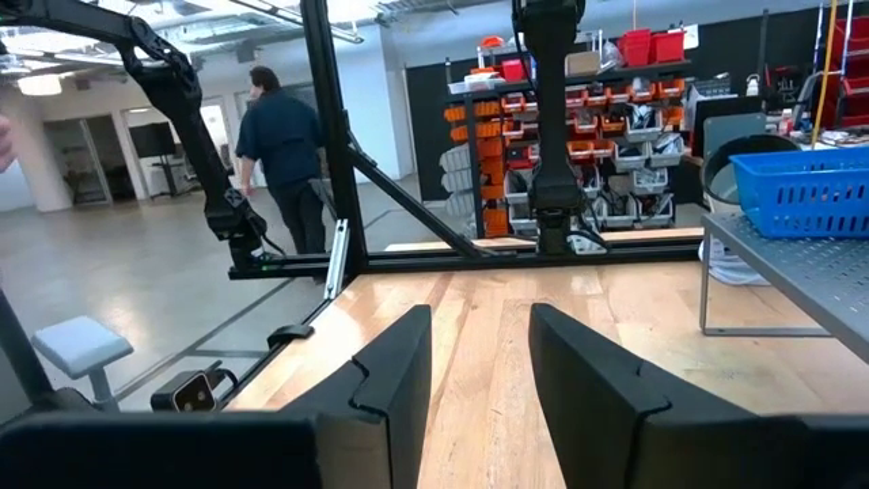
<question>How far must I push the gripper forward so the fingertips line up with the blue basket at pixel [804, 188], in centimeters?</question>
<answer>24.5 cm</answer>
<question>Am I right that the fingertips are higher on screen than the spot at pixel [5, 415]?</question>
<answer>yes</answer>
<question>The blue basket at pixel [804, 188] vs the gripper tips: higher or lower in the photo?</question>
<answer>higher</answer>
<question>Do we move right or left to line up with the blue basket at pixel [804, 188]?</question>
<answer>right</answer>
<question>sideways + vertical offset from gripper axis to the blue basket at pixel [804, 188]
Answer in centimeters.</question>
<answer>right: 28.2 cm and down: 2.3 cm</answer>
